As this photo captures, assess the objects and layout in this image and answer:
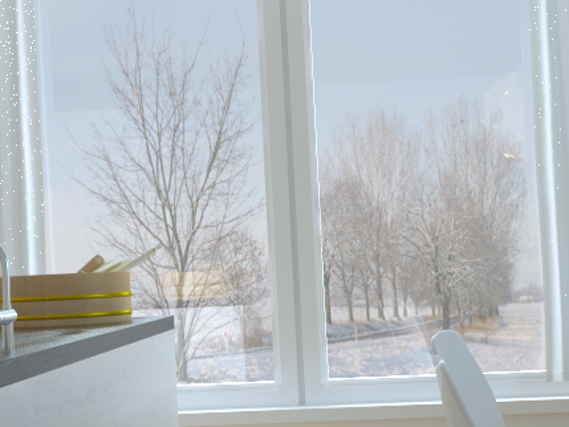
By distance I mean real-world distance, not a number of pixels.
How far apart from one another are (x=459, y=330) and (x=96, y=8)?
1943 millimetres

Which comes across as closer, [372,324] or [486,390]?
[486,390]

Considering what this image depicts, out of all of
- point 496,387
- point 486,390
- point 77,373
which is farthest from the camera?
point 496,387

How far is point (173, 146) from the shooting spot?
4694 millimetres

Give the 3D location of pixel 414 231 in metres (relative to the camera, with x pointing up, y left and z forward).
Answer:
(-0.07, -0.51, 4.62)

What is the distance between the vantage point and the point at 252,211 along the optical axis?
4.66m

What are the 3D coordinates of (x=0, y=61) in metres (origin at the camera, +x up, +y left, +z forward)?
(0.60, 1.12, 4.57)

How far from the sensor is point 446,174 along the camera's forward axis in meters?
4.63

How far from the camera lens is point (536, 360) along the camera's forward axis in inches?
180

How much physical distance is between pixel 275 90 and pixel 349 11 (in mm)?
439

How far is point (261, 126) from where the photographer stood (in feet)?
15.3

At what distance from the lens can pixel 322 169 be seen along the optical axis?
465 centimetres

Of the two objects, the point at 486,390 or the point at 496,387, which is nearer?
the point at 486,390

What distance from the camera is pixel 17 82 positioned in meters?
4.56

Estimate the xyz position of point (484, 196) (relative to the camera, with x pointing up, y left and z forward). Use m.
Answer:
(0.07, -0.78, 4.61)

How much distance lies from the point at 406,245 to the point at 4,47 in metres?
1.77

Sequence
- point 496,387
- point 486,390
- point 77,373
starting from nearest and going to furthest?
point 77,373, point 486,390, point 496,387

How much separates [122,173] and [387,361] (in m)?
1.29

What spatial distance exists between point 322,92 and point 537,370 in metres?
1.37

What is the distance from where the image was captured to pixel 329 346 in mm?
4619

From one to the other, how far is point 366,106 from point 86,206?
119 centimetres

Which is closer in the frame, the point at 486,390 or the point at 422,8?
the point at 486,390

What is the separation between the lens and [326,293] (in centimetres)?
463
